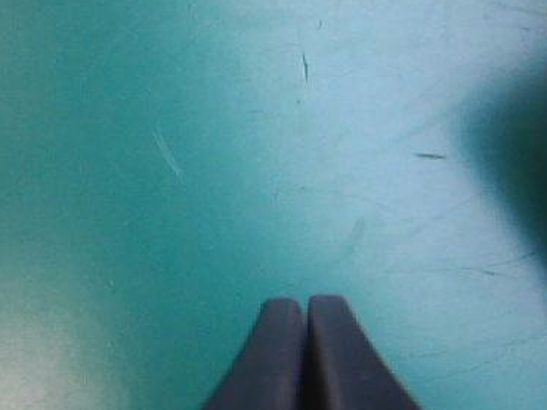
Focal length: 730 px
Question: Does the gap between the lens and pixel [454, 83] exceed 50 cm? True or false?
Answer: False

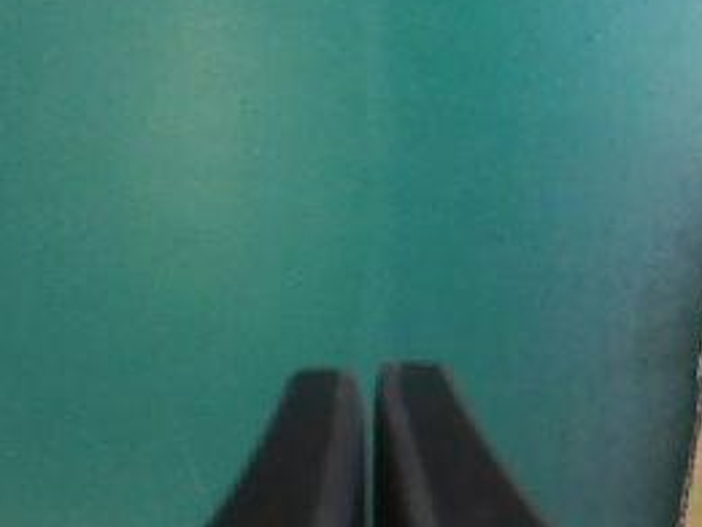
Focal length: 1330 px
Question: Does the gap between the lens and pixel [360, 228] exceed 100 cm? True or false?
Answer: False

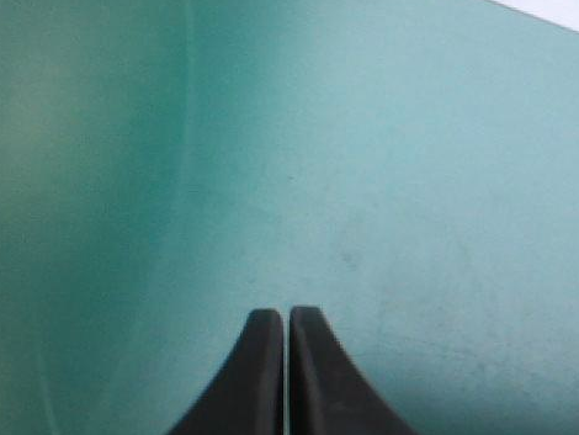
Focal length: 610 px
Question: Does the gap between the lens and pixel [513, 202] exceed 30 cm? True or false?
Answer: True

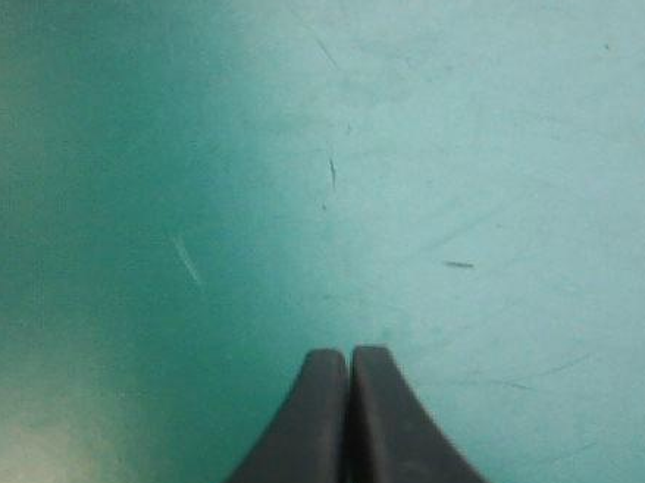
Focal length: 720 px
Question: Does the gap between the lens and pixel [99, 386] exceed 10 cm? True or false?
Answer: True

